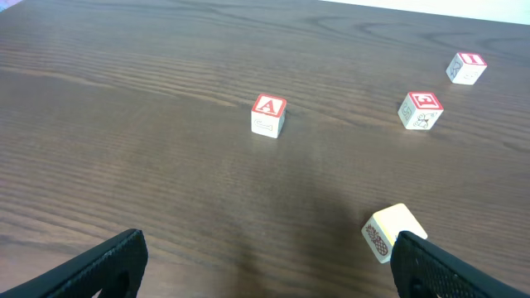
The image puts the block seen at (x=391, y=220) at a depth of 19.9cm.
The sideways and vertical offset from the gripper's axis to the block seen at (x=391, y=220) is 9.3cm to the right and 6.3cm down.
